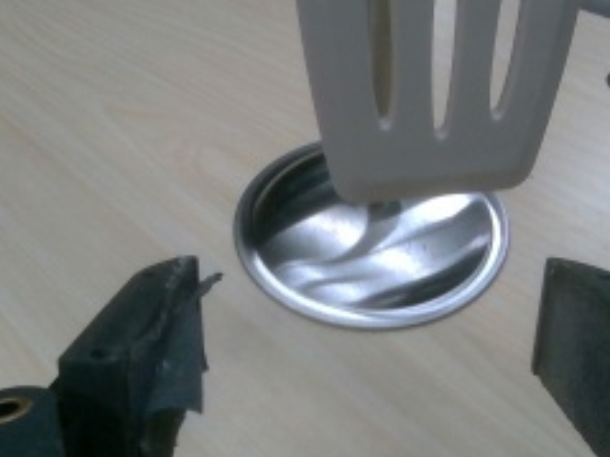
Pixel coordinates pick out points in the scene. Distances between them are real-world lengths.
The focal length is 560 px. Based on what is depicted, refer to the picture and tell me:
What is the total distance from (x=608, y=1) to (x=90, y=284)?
210.6 centimetres

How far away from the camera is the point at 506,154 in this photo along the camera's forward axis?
16.4 centimetres

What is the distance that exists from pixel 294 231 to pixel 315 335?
0.211 feet

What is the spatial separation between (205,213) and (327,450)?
0.153m

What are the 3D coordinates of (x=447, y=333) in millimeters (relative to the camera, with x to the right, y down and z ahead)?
(68, 50, 258)

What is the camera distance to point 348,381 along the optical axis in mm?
244

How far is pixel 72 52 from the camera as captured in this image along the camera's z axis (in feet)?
1.454

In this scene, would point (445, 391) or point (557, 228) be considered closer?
point (445, 391)

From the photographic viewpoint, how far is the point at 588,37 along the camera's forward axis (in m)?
0.437

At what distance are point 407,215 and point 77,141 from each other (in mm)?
219

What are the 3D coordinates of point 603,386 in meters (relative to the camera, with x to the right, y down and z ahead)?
(0.044, 0.023, 0.080)

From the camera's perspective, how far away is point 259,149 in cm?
35.6

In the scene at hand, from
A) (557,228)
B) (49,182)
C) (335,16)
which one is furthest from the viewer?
(49,182)

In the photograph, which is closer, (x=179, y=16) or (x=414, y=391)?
(x=414, y=391)

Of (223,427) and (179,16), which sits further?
(179,16)

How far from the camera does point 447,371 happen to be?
9.65 inches

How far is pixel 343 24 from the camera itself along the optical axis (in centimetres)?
14.5

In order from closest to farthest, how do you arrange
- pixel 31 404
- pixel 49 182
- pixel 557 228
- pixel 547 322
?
pixel 31 404 < pixel 547 322 < pixel 557 228 < pixel 49 182

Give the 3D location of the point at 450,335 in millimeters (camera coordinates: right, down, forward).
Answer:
(69, 51, 258)

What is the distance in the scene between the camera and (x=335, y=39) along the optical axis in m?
0.147

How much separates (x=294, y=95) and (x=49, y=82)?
18.1cm

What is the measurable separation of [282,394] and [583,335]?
174 millimetres

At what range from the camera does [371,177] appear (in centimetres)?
16.4
